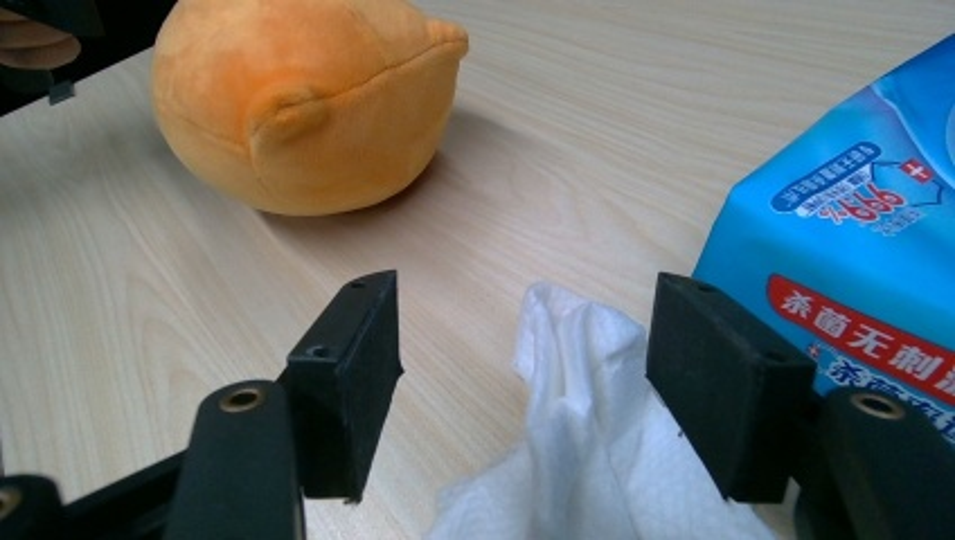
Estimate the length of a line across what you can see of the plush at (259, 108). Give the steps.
Real size ≈ 12.0 cm
Edges: (154, 108), (449, 108)
Apparent size = 449 - 154 = 295 px
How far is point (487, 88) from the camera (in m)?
0.309
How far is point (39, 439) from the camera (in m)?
0.197
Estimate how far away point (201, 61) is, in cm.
18.0
